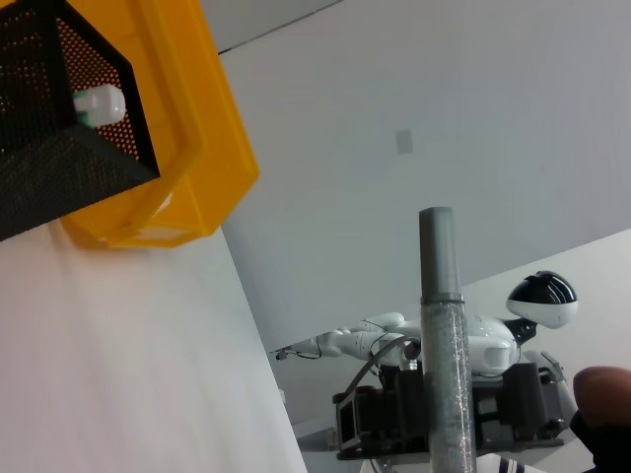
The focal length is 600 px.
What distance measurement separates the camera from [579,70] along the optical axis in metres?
0.750

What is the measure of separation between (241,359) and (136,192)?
12.95 inches

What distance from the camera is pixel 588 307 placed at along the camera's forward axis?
237.5 cm

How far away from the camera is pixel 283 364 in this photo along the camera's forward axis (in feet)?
8.377

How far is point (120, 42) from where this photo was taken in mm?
398

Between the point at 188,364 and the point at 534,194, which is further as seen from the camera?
the point at 534,194

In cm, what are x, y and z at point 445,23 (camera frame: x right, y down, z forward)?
(17.4, -27.6, 77.3)

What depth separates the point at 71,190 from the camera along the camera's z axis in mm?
298

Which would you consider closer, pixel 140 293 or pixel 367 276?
pixel 140 293

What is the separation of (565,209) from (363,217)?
9.94 inches

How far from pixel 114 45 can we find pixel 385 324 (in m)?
1.776

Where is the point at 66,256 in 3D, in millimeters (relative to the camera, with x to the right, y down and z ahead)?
(-164, 12, 410)

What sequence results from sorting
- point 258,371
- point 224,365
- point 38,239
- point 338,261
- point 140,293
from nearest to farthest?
point 38,239
point 140,293
point 224,365
point 258,371
point 338,261

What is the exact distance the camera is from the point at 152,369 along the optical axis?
0.469 m

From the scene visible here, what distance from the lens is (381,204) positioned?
0.795 meters

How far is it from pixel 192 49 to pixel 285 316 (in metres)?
0.409

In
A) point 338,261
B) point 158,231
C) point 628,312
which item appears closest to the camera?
point 158,231

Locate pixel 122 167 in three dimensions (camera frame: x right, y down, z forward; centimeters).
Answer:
(-8.9, -3.5, 29.0)

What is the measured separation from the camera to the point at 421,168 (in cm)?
78.5

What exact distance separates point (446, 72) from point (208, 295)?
0.415 m

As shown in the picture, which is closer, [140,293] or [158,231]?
[158,231]

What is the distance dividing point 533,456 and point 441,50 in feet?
5.126

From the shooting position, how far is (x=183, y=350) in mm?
537
